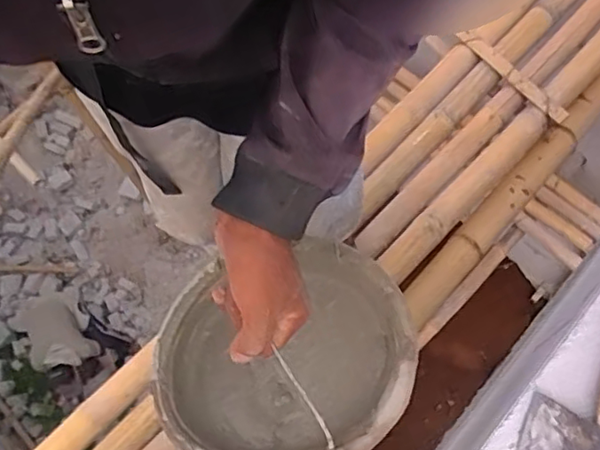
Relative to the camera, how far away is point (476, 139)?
132.1 cm

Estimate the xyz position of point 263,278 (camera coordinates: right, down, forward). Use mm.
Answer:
(-24, 36, 397)

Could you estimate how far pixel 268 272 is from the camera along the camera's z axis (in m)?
0.40

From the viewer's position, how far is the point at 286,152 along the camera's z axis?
39.5cm

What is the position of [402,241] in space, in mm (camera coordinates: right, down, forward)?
(222, 36, 1239)

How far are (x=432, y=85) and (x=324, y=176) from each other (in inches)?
43.36

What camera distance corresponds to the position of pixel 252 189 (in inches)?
16.04

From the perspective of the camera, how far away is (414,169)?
51.28 inches

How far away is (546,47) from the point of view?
4.610ft

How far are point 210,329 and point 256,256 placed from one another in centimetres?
27.0

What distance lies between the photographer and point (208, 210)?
780mm

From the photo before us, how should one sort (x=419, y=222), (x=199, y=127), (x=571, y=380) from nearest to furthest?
(x=571, y=380) < (x=199, y=127) < (x=419, y=222)

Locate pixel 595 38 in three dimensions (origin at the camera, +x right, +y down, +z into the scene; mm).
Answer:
(747, -472, 1427)

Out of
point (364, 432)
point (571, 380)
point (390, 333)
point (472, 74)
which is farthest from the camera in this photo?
point (472, 74)

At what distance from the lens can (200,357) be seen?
64.0cm

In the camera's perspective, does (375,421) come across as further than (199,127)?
No

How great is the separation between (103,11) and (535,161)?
125.6 centimetres

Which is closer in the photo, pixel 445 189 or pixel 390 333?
pixel 390 333

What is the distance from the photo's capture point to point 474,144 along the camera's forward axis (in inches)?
51.77

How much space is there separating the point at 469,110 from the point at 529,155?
178 mm

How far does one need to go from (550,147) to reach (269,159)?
3.845 feet

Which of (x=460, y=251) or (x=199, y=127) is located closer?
(x=199, y=127)
